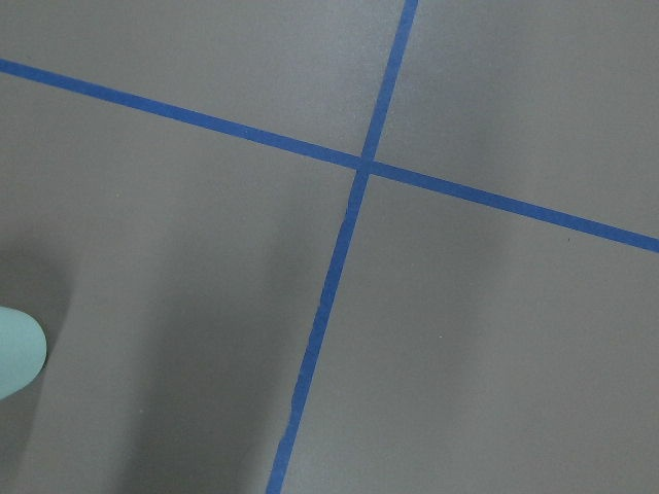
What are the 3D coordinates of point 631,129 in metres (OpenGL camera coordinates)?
(0.232, 0.089, -0.364)

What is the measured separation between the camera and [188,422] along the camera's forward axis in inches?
13.09

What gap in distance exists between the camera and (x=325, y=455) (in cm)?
33.2

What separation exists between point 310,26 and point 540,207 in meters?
0.224

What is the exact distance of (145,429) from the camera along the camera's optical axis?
0.331 meters

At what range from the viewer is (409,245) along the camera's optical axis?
351 millimetres

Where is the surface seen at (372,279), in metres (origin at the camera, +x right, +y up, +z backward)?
(0.031, -0.025, -0.347)

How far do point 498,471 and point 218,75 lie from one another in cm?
35.4

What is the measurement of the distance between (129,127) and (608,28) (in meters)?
0.380

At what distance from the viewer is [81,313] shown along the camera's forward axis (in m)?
0.338

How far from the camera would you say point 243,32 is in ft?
1.205

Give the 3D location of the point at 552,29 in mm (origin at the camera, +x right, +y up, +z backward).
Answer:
(175, 170, -373)

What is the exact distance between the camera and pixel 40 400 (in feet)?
1.083

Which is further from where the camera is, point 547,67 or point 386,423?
point 547,67

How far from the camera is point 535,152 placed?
36.1cm

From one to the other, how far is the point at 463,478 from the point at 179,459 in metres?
0.198

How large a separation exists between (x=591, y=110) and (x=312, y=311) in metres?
0.263

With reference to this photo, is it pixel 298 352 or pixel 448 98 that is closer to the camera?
pixel 298 352

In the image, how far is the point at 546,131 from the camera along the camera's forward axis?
1.190 ft

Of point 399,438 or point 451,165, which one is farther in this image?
point 451,165

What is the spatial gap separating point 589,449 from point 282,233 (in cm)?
26.8
